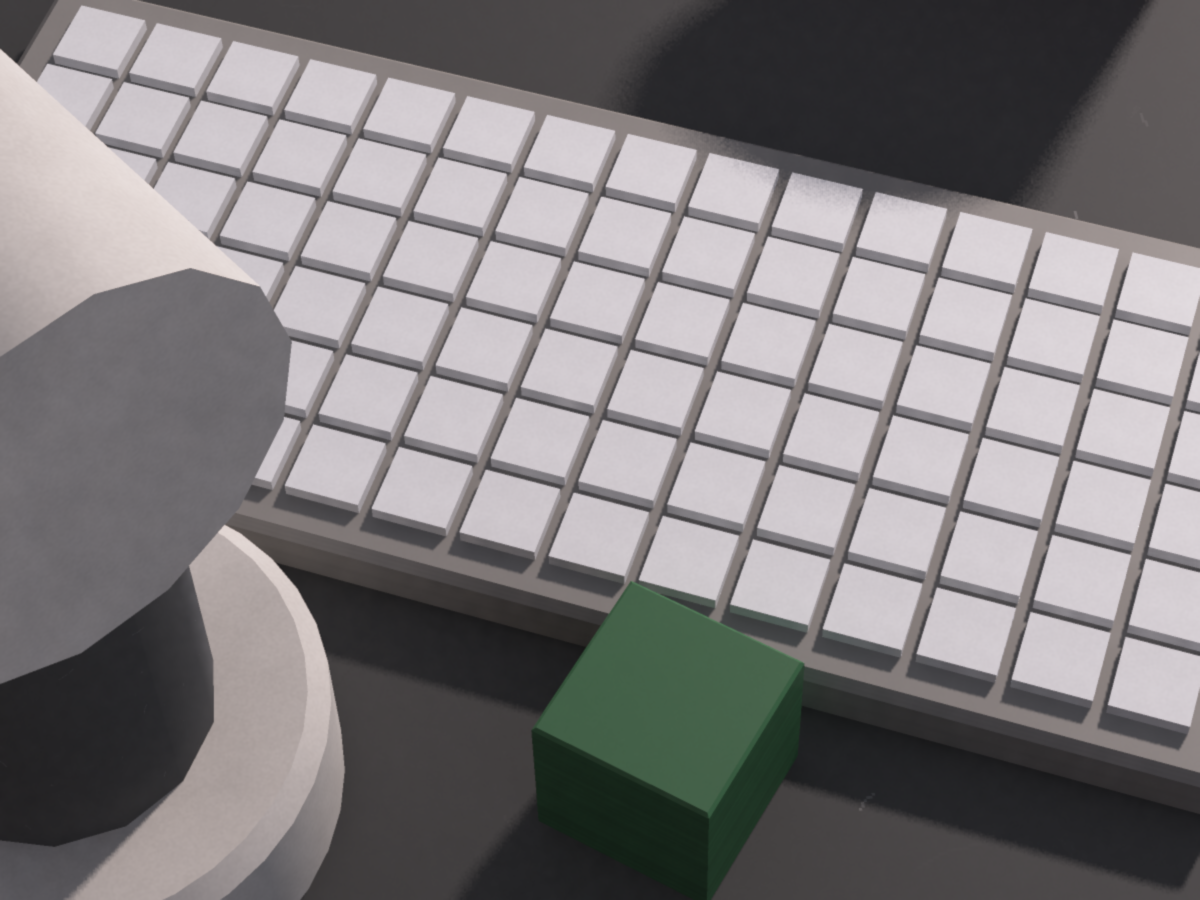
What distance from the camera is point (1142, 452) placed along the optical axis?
0.586 meters

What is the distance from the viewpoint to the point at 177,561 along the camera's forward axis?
0.452 meters

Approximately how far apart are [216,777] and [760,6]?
9.92 inches

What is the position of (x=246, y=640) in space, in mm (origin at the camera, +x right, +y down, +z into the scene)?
(-67, 36, 544)

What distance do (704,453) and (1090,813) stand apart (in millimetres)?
106

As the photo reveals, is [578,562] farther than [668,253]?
No

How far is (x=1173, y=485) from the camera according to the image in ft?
1.918

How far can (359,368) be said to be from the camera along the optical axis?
1.975ft

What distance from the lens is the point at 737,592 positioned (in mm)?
569

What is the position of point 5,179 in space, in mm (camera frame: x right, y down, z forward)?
(-85, -39, 409)

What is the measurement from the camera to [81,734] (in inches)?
19.37

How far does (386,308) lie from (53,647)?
0.601 feet

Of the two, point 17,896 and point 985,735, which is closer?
point 17,896

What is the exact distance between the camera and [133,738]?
50.4 cm

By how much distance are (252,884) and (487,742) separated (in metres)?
0.066

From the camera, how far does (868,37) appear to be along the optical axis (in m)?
0.676

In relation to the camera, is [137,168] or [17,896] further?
[137,168]

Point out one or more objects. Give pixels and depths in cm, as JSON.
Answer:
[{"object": "keyboard", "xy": [696, 386], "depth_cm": 59.8}]
